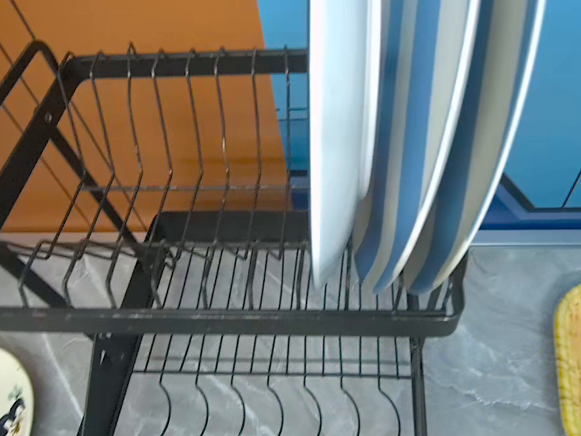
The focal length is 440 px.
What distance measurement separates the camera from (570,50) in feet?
1.230

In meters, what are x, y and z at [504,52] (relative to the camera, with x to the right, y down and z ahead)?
(0.067, -0.047, 0.137)

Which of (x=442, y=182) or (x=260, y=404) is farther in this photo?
(x=260, y=404)

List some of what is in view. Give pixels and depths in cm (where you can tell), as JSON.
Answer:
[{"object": "white plate", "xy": [339, 88], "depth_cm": 14.9}, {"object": "black dish rack", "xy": [189, 316]}]

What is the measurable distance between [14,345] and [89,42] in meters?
0.316

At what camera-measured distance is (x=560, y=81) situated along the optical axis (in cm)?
39.5

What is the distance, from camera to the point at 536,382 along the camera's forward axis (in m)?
0.398

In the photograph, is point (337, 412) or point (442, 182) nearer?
point (442, 182)

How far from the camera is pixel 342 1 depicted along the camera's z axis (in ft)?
0.472

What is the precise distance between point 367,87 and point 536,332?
0.378 meters

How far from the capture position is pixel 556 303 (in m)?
0.445

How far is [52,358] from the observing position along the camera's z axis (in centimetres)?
49.0

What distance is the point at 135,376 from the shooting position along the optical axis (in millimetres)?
462

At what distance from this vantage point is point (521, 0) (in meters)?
0.131

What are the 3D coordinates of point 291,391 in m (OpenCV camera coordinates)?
(0.002, 0.163, 0.429)

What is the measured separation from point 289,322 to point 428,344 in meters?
0.283

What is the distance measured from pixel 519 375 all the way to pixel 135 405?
0.385m
